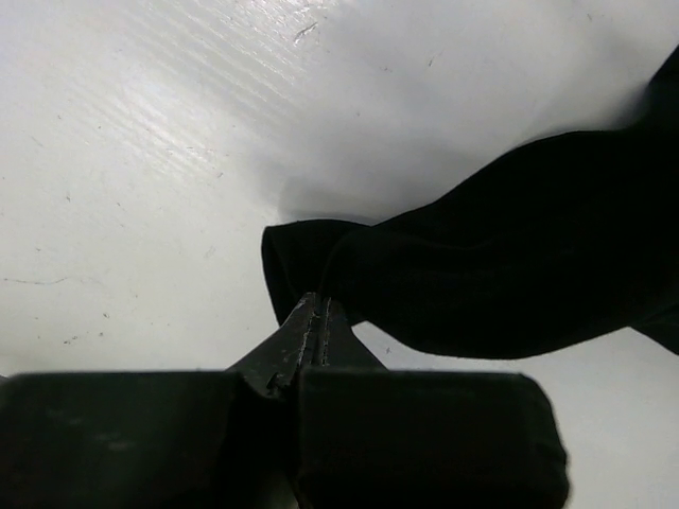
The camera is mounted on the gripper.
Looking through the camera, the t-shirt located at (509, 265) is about 18.8 cm away.
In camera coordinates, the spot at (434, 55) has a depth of 16.0 cm.
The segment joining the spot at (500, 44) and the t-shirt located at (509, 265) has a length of 9.2 cm.
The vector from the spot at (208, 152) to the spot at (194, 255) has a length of 5.5 cm.
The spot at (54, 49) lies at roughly 16.6 cm from the camera.
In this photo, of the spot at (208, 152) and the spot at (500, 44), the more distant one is the spot at (208, 152).
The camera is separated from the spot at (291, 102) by 17.2 cm.
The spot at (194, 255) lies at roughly 21.0 cm from the camera.
